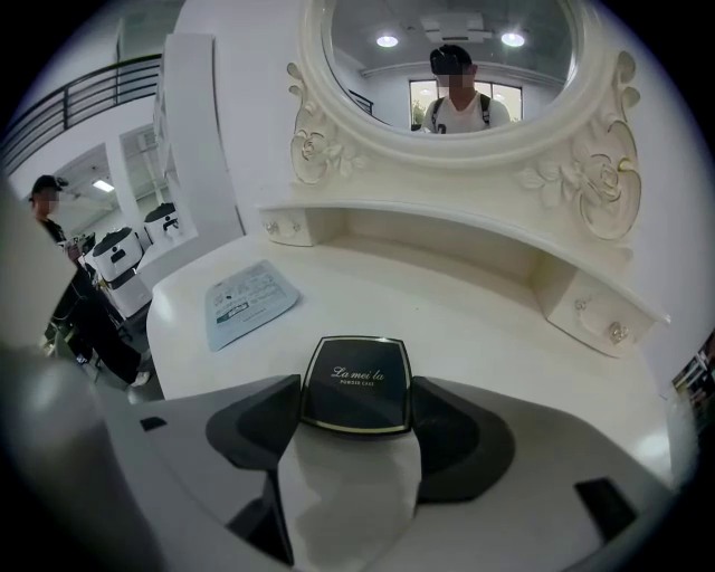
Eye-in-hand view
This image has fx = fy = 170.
Question: Could you work out the distance between the surface at (259, 198) and the surface at (363, 388)? Reply in plain English.
Answer: The surface at (259, 198) and the surface at (363, 388) sit about 0.790 metres from each other.

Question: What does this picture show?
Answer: It shows a gripper holding a small dark case above a white dressing table with an ornate mirror, in a bright white room.

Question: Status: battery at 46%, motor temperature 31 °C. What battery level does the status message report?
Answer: The battery level is reported as 46%.

Question: Along the optical axis, what's the offset from the surface at (363, 388) to the surface at (237, 269)? Reply in plain English.
Answer: Seen from the camera, the surface at (237, 269) lies further off than the surface at (363, 388) by about 0.182 metres.

Question: The black compact at (358, 374) and the surface at (396, 326): how much farther off is the second one? Reply in plain English.
Answer: Depth-wise, the surface at (396, 326) exceeds the black compact at (358, 374) by 0.063 metres.

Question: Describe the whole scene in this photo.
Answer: A gripper holds a dark case with gold trim over a cream-white vanity table, where a pale blue packet also lies. An ornate mirror with carved flowers stands at the back of the table and reflects a person in a cap and a light shirt. To the left, another person in dark clothes stands near some white and black equipment, with a black railing above.

Question: What distance separates the surface at (310, 446) from the camera? Reply in plain English.
Answer: The depth of the surface at (310, 446) is 0.083 metres.

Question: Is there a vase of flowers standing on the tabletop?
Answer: No, there is no vase of flowers on the tabletop.

